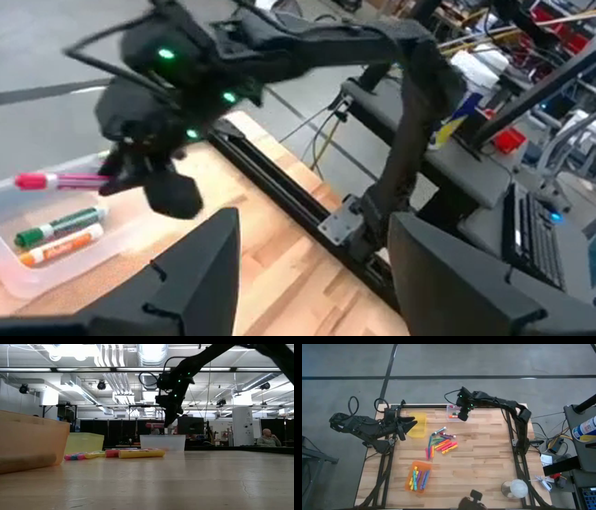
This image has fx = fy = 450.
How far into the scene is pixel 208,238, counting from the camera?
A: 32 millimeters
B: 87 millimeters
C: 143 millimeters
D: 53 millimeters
B
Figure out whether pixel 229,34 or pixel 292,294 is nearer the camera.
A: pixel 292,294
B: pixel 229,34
B
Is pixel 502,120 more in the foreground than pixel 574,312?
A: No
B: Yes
A
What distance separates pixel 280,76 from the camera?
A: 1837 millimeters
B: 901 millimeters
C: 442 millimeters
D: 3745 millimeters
C
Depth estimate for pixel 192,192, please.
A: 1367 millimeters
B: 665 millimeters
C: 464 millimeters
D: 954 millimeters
C
